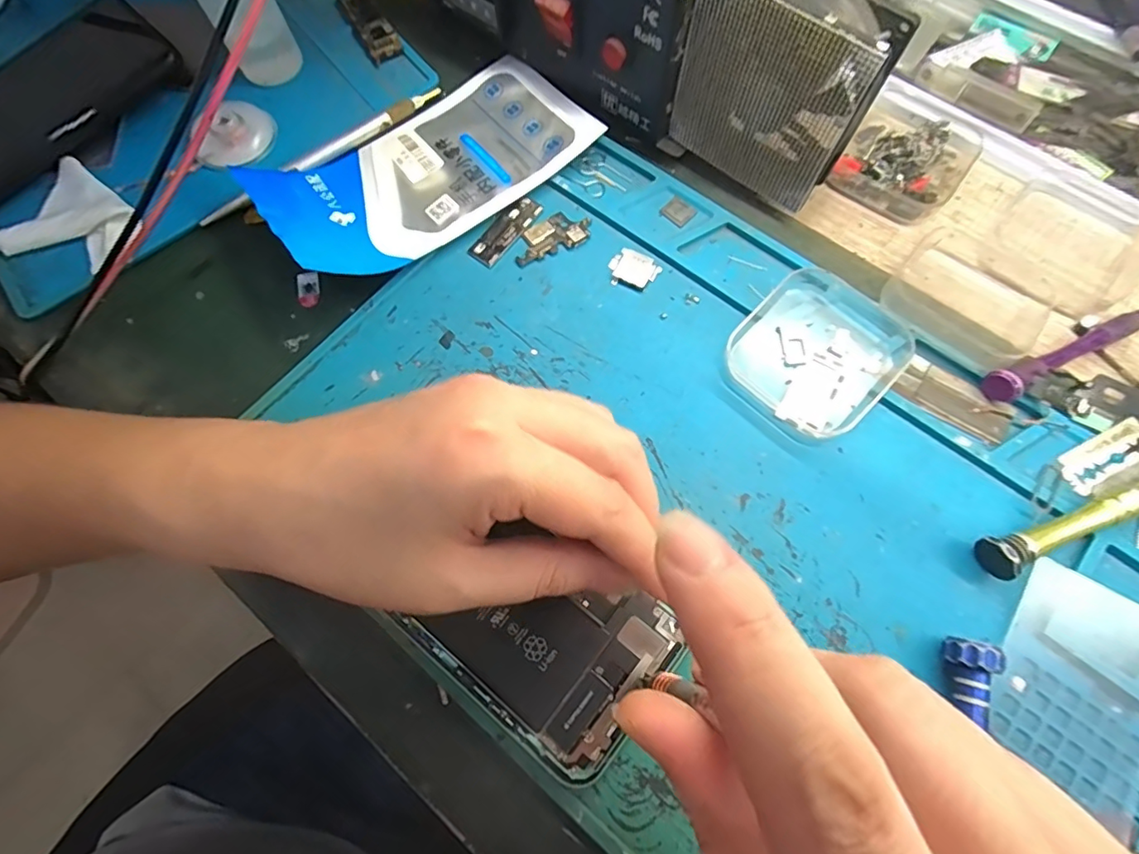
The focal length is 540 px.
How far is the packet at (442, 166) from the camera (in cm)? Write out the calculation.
Edge pixels: (274, 235), (581, 108)
True span ≈ 16.8 cm
Span in pixels = √((581 - 274)² + (235 - 108)²) = 332 px
Depth = focal length · true span / span in pixels = 540 · 16.8 / 332 = 27.3 cm
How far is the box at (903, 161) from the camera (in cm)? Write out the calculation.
Edge pixels: (931, 98), (863, 206)
True span ≈ 6.5 cm
Span in pixels = √((931 - 863)² + (206 - 98)²) = 128 px
Depth = focal length · true span / span in pixels = 540 · 6.5 / 128 = 27.4 cm
